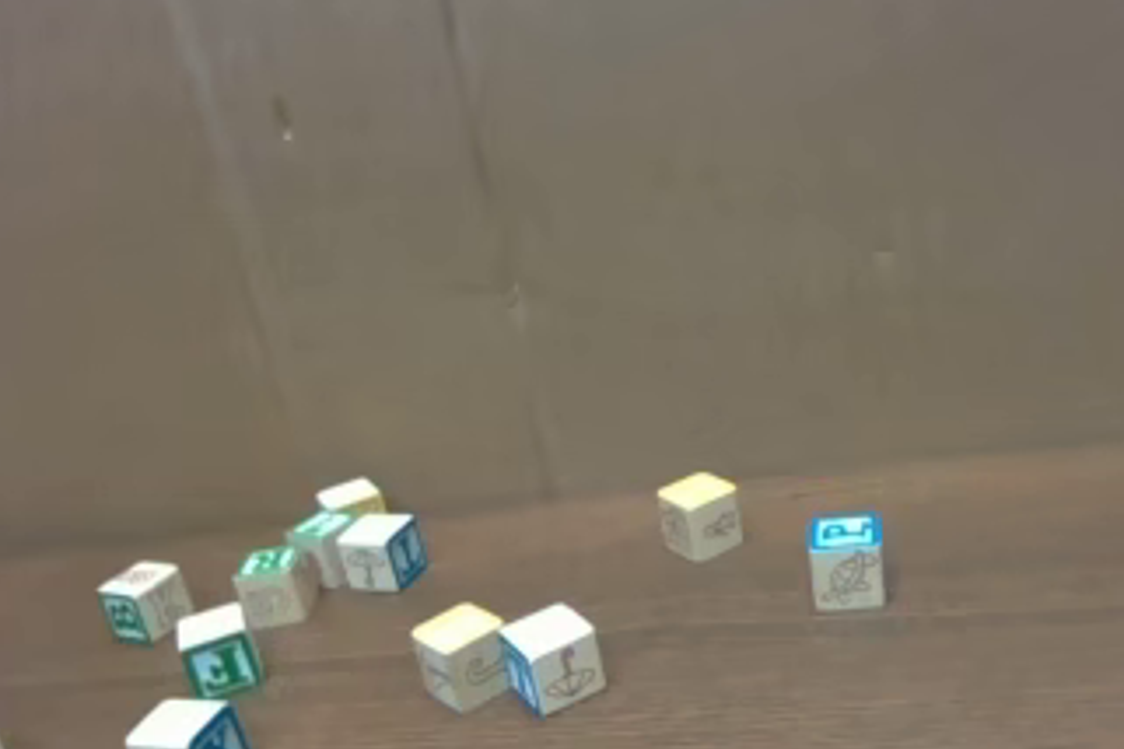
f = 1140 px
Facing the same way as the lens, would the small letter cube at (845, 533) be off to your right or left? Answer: Right
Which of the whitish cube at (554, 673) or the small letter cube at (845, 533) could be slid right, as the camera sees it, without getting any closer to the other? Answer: The small letter cube
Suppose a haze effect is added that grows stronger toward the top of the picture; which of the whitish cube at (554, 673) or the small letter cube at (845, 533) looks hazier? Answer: The small letter cube
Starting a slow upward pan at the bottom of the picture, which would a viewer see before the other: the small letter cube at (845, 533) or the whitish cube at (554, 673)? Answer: The whitish cube
